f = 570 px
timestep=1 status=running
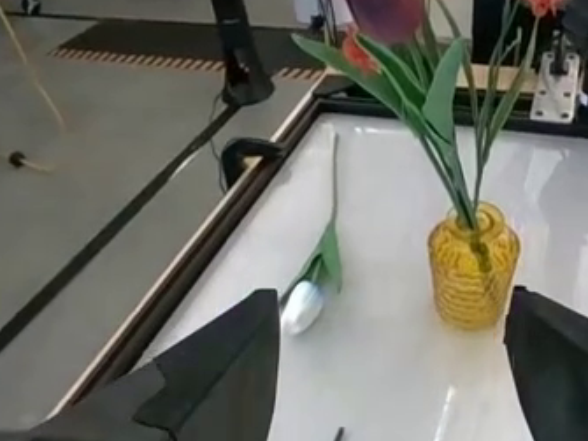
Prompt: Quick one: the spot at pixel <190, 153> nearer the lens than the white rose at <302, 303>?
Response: No.

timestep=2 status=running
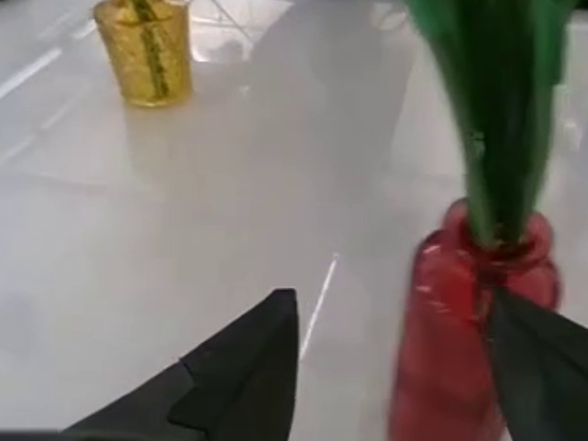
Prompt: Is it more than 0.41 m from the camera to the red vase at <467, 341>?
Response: No.

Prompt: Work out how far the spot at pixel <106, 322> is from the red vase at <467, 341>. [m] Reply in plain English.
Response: The spot at pixel <106, 322> and the red vase at <467, 341> sit about 0.21 m from each other.

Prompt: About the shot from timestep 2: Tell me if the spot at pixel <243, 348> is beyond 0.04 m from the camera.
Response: Yes.

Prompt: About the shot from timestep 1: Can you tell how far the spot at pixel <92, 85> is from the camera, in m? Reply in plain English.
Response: From where the picture was taken, the spot at pixel <92, 85> is about 3.13 m away.

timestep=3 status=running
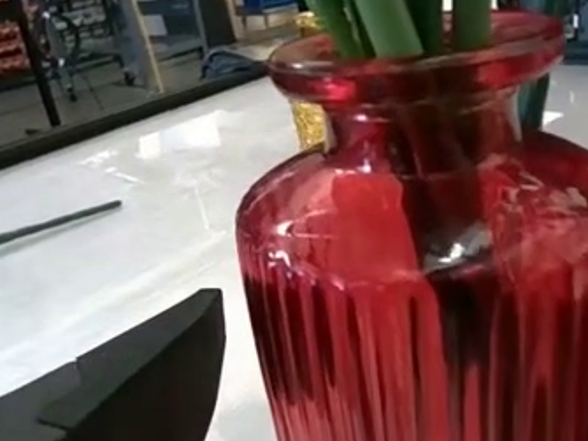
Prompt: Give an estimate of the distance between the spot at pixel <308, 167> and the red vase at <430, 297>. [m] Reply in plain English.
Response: The real-world distance between the spot at pixel <308, 167> and the red vase at <430, 297> is approximately 0.03 m.

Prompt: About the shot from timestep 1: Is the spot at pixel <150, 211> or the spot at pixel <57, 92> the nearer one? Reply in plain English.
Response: Of the spot at pixel <150, 211> and the spot at pixel <57, 92>, the shallower in depth is the spot at pixel <150, 211>.

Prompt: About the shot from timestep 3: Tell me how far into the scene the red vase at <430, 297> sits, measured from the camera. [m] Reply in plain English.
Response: The distance between the lens and the red vase at <430, 297> is 0.06 m.

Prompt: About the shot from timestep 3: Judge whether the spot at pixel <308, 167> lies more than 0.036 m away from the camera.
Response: Yes.

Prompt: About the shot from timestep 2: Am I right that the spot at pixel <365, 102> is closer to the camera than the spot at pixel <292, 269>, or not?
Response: No.

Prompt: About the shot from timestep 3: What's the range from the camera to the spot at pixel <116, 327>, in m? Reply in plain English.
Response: The photo places the spot at pixel <116, 327> at a depth of 0.26 m.

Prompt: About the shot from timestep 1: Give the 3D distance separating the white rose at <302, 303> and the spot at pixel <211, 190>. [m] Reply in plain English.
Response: A straight line from the white rose at <302, 303> to the spot at pixel <211, 190> would be 1.77 m long.

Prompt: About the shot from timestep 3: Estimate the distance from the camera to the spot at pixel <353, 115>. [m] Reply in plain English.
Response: The depth of the spot at pixel <353, 115> is 0.07 m.

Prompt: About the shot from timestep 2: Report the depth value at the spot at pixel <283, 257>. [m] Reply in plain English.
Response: In camera coordinates, the spot at pixel <283, 257> has a depth of 0.35 m.

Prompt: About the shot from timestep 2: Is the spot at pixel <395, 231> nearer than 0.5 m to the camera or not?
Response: Yes.

